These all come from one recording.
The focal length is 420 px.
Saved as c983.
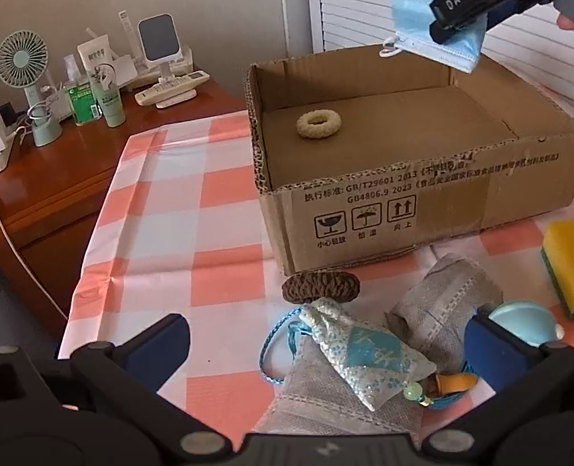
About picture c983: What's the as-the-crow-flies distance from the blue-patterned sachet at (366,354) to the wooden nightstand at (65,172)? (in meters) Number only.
0.553
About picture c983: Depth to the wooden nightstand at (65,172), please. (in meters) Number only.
0.582
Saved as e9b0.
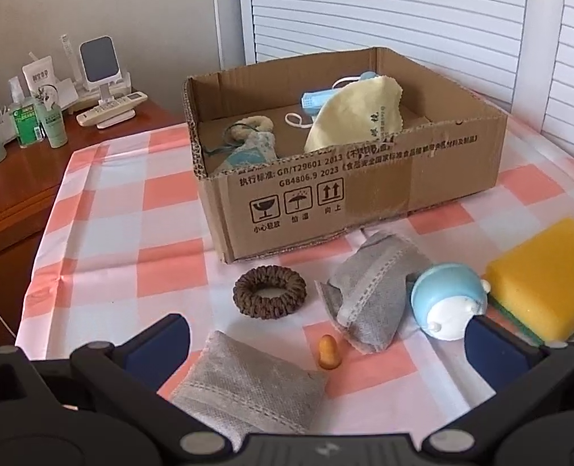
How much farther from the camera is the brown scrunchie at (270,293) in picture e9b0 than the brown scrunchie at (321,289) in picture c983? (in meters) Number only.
0.040
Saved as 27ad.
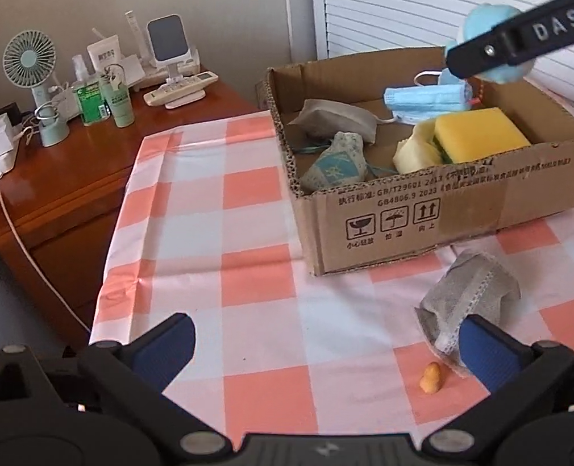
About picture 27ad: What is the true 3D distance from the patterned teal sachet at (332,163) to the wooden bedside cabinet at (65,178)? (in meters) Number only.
0.445
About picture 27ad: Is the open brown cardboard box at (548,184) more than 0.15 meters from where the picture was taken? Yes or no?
yes
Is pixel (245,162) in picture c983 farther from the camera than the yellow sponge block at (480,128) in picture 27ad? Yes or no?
yes
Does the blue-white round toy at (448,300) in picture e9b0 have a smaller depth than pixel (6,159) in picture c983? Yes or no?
yes
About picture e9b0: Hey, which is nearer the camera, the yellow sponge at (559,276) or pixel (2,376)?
pixel (2,376)
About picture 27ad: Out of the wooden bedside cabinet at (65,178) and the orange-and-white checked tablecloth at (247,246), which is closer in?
orange-and-white checked tablecloth
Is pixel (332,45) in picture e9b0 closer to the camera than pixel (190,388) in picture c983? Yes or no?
no
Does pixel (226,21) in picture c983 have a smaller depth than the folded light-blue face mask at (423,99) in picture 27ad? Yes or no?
no
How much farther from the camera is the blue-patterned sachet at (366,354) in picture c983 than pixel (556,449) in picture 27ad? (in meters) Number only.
0.159
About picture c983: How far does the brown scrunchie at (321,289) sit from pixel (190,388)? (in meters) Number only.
0.103
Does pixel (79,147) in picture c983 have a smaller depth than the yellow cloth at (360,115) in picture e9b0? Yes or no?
no
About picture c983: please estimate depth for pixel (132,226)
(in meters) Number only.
0.368
